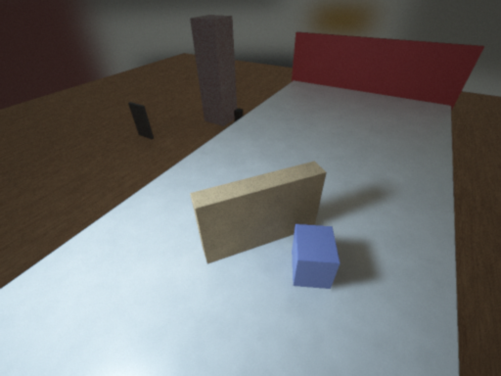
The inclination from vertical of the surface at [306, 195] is 0°.
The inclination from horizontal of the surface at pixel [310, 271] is 90°.
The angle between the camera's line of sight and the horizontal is 40°.
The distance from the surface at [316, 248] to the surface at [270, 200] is 0.111 m.
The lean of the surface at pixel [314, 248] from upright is 90°.
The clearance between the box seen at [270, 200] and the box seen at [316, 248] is 0.034 m.
